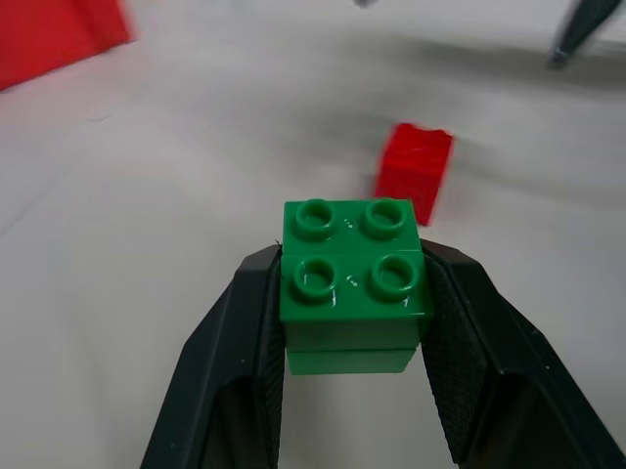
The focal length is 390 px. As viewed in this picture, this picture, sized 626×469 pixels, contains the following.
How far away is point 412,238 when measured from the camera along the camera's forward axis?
8.7cm

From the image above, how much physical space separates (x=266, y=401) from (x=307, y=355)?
0.03 m

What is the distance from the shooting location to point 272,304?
0.07m

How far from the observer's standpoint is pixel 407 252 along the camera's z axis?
0.277ft

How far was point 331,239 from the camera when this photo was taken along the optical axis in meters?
0.09

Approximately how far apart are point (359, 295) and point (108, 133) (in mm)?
240

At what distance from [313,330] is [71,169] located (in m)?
0.22

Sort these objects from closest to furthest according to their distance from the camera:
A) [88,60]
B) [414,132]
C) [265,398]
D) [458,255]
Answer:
[265,398] < [458,255] < [414,132] < [88,60]

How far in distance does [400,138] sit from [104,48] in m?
0.28

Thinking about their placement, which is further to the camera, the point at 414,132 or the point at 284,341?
the point at 414,132

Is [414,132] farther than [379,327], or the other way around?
[414,132]

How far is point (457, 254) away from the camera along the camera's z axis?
0.269 feet

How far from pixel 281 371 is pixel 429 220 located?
138 millimetres

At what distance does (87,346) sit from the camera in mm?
156

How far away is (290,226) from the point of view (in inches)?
3.58

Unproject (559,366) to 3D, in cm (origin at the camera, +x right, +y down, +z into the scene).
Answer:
(3.8, 2.0, 5.9)

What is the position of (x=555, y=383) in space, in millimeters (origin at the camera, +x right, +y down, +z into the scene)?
(37, 23, 58)

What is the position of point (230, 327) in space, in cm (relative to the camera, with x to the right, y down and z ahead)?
(-1.4, 1.5, 6.4)

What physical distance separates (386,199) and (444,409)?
0.05m

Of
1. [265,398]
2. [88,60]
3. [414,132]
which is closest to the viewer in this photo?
[265,398]

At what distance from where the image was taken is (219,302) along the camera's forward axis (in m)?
0.07

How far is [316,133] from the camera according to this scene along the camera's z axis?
9.56 inches
